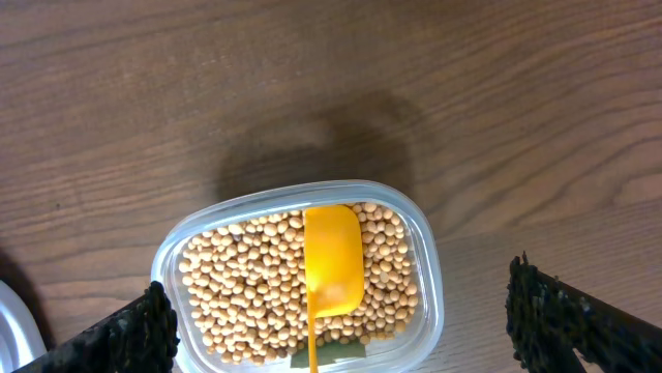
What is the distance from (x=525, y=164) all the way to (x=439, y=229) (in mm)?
80

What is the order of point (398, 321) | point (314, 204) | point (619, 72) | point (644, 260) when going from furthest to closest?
point (644, 260) > point (619, 72) > point (398, 321) > point (314, 204)

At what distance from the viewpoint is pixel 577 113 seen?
24.0 cm

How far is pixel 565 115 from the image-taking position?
24.0 cm

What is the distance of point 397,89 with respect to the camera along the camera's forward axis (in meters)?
0.239

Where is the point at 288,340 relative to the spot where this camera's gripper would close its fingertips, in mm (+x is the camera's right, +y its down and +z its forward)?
(-25, 63, 115)

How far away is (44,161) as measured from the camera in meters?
0.253

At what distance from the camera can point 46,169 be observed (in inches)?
10.01

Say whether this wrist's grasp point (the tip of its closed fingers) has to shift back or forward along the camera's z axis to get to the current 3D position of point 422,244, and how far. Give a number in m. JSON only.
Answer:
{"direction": "forward", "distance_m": 0.093}

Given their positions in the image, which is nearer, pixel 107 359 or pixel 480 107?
pixel 107 359

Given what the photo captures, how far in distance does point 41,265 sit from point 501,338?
333 millimetres

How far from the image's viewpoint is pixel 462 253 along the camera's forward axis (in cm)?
26.1

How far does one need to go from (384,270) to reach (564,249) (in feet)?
0.521

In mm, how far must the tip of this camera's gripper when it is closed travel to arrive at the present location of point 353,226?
97

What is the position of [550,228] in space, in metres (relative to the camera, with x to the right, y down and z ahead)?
(0.171, 0.033, 0.256)

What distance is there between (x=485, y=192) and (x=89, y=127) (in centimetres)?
30.0

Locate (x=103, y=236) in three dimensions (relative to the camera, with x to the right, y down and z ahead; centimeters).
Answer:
(-17.8, 4.1, 26.4)

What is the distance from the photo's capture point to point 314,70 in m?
0.237

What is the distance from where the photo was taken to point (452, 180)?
0.821 feet

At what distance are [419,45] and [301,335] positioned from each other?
8.22 inches

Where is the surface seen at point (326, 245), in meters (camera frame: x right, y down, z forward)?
(-0.001, 0.033, 0.184)

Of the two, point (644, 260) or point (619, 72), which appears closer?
point (619, 72)

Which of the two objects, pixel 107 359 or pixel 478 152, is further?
pixel 478 152

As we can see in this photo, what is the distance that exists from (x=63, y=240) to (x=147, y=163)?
0.321ft

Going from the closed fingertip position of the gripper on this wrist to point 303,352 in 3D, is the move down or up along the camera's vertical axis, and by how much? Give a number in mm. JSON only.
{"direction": "down", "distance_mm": 71}

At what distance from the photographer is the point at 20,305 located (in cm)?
26.5

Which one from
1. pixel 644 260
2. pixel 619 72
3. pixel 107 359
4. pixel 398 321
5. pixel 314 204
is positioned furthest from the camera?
pixel 644 260
